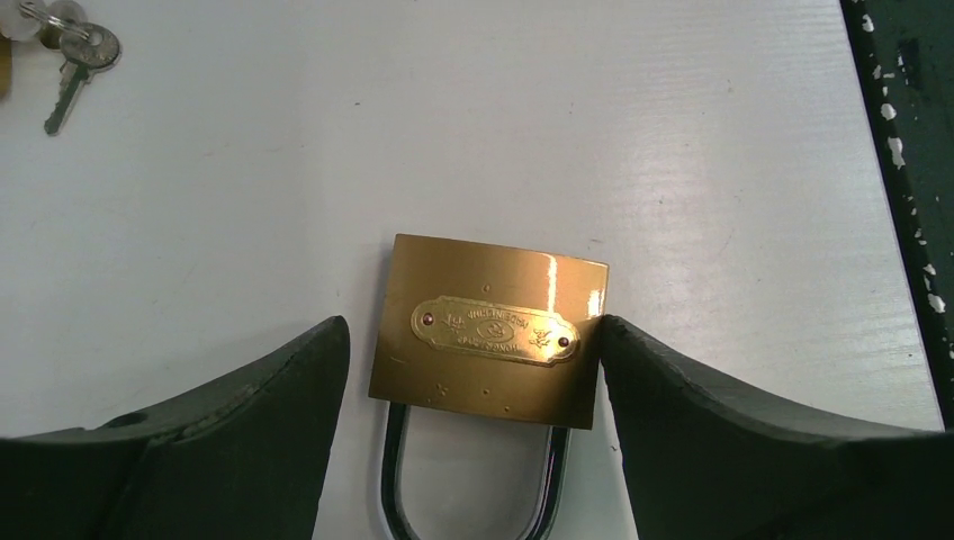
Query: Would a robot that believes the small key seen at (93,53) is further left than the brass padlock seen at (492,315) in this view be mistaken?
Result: no
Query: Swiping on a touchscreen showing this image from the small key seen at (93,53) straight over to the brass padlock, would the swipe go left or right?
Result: right
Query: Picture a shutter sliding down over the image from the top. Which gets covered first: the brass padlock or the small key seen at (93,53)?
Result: the small key
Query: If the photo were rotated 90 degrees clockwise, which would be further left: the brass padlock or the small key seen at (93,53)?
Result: the brass padlock
